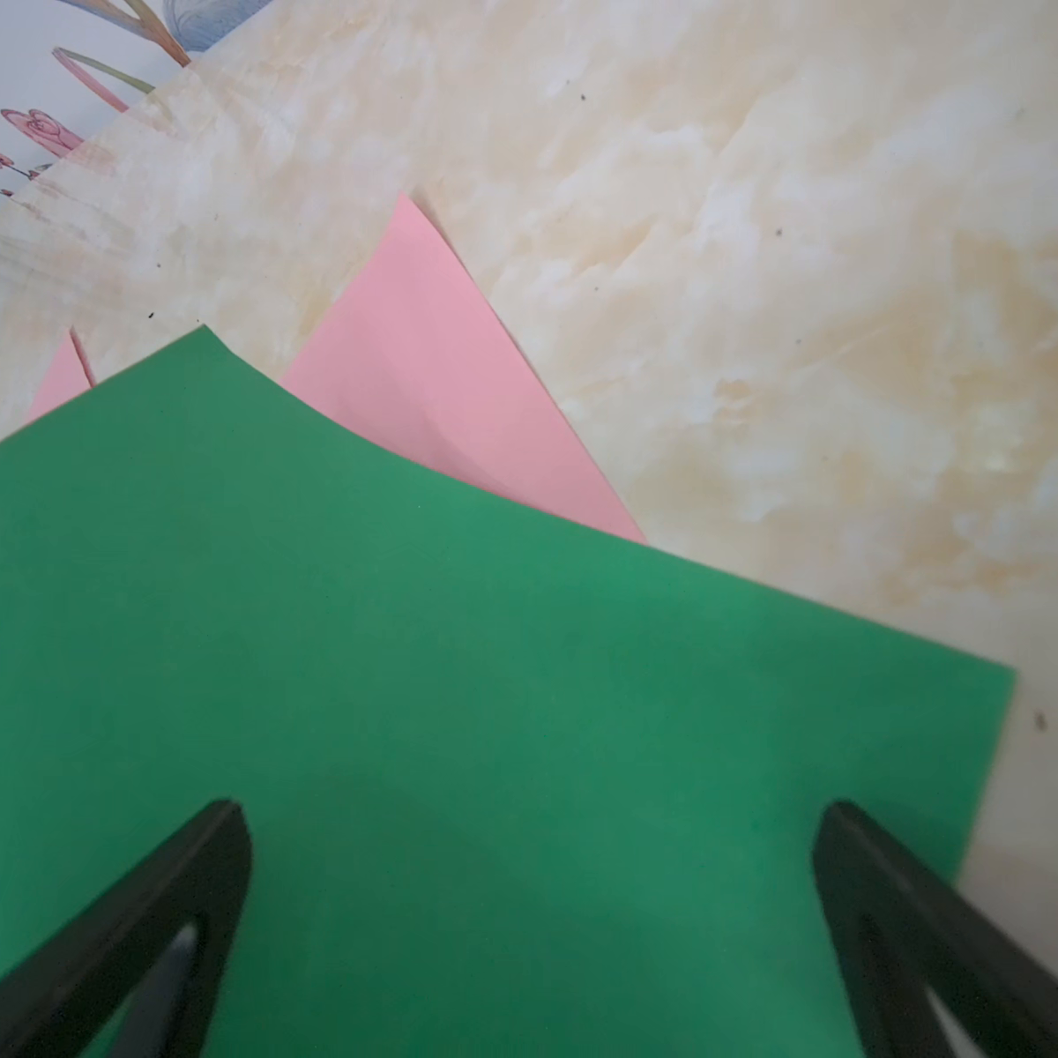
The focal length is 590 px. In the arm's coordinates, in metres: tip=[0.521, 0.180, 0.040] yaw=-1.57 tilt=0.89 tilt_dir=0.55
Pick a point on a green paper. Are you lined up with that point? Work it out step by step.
Green paper: at (624, 718)
Spot straight below the gripper: (586, 824)
Offset right in the picture ≈ 0.007 m
Offset up in the picture ≈ 0.018 m
Picture right, in the arm's axes = (cos(yaw), sin(yaw)) = (cos(-1.57), sin(-1.57)) = (0.001, -1.000)
Picture up, in the arm's axes = (-sin(yaw), cos(yaw)) = (1.000, 0.001)
Move = offset right × picture right + offset up × picture up = 0.007 × (0.001, -1.000) + 0.018 × (1.000, 0.001) = (0.018, -0.007) m
New position = tip + move = (0.521, 0.180) + (0.018, -0.007) = (0.539, 0.173) m
Length of the move = √(0.018² + (-0.007)²) = 0.019 m
Lined up (within 0.02 m)? 0.019 < 0.02, so yes
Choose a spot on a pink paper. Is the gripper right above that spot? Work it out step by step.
Pink paper: at (413, 368)
Spot straight below the gripper: (586, 824)
Offset right in the picture ≈ -0.059 m
Offset up in the picture ≈ 0.105 m
Picture right, in the arm's axes = (cos(yaw), sin(yaw)) = (cos(-1.57), sin(-1.57)) = (0.001, -1.000)
Picture up, in the arm's axes = (-sin(yaw), cos(yaw)) = (1.000, 0.001)
Move = offset right × picture right + offset up × picture up = -0.059 × (0.001, -1.000) + 0.105 × (1.000, 0.001) = (0.105, 0.059) m
New position = tip + move = (0.521, 0.180) + (0.105, 0.059) = (0.626, 0.239) m
Length of the move = √(0.105² + 0.059²) = 0.120 m
Lined up (within 0.02 m)? 0.120 ≥ 0.02, so no
